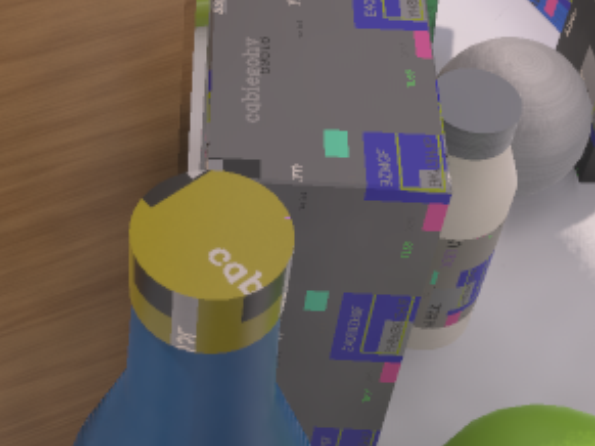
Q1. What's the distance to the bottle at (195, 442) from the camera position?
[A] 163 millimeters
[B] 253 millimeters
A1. B

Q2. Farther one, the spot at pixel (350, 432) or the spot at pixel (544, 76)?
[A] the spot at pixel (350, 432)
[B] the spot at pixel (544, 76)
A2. B

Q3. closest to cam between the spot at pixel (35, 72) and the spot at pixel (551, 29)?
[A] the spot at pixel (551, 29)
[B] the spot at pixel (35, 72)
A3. B

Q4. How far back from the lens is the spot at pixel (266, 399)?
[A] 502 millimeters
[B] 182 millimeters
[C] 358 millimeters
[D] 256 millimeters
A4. D

